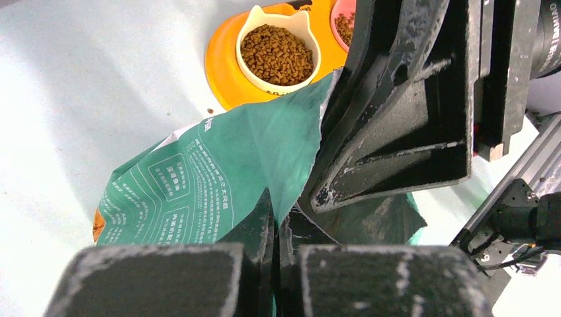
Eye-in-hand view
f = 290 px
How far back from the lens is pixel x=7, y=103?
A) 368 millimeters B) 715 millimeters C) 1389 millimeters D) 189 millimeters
A
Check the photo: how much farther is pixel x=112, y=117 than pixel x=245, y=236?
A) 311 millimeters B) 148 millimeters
A
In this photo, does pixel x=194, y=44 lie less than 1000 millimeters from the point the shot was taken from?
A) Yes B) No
A
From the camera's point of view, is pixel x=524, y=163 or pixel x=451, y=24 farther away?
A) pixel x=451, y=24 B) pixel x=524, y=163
B
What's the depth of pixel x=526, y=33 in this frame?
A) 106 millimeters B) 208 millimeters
A
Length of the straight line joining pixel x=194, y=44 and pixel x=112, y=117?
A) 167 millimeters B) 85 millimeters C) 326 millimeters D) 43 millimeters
A
